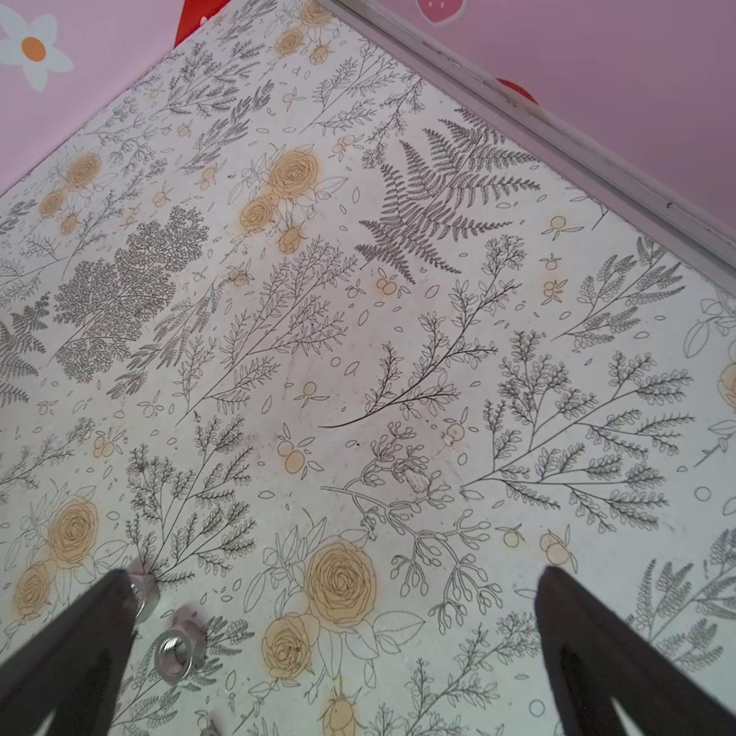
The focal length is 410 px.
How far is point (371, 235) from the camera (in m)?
0.284
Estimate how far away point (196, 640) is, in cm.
22.5
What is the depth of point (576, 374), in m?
0.221
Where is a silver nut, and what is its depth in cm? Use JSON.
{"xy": [180, 647], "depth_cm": 22.9}
